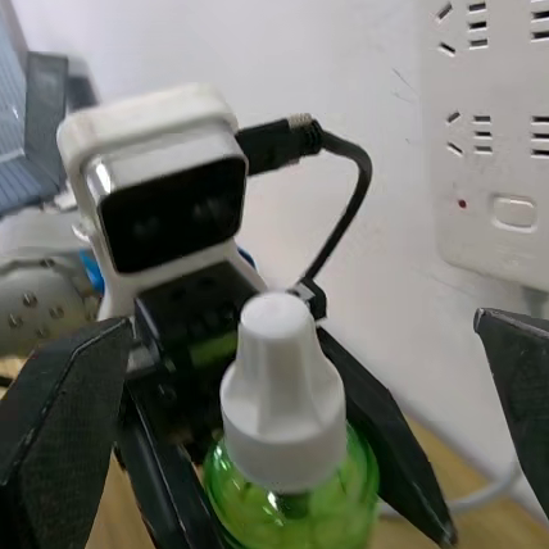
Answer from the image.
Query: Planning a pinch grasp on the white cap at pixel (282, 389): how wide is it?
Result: Best guess: 2.6 centimeters.
